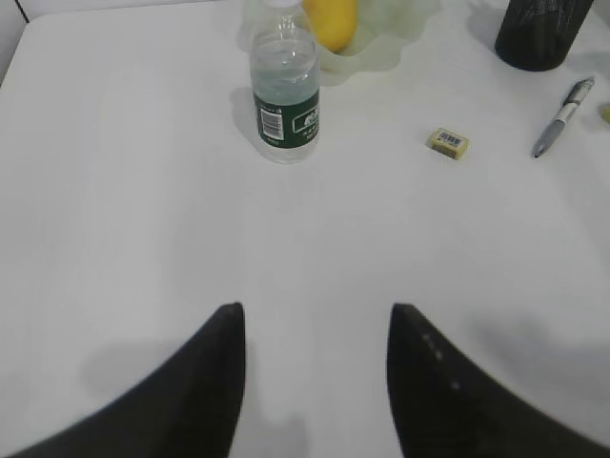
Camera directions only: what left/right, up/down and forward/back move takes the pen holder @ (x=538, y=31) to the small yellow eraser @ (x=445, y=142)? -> 107 mm to the left, 121 mm down, 37 mm back
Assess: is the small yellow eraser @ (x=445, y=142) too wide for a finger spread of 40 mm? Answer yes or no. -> no
